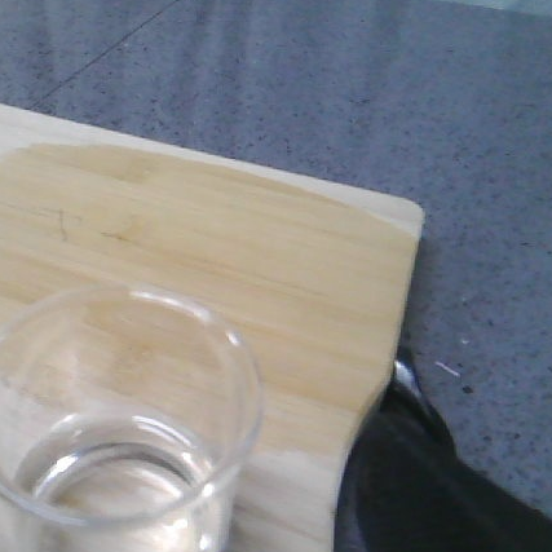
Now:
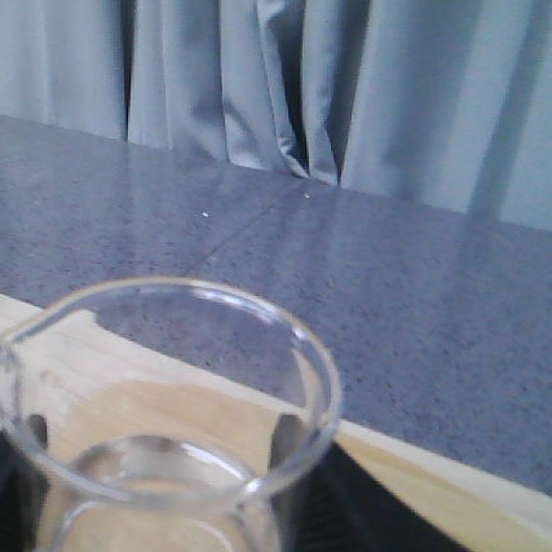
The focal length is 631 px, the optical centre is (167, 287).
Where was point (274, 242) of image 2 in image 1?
[186, 26]
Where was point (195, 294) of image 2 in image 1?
moved
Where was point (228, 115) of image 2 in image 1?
out of view
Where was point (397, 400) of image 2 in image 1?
[293, 151]
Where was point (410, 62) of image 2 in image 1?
out of view
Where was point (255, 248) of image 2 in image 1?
[167, 33]
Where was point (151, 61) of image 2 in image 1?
out of view
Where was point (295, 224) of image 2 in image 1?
[207, 8]
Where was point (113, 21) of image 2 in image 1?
out of view
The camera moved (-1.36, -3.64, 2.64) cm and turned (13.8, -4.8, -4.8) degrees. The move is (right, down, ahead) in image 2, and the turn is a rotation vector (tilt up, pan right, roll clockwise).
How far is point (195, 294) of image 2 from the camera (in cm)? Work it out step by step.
In image 1: it moved, so can't triangulate
Depth by eye ~ 11.3 cm
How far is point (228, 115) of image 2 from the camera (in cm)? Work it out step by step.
In image 1: out of view, so can't triangulate
Depth by eye ~ 61.3 cm
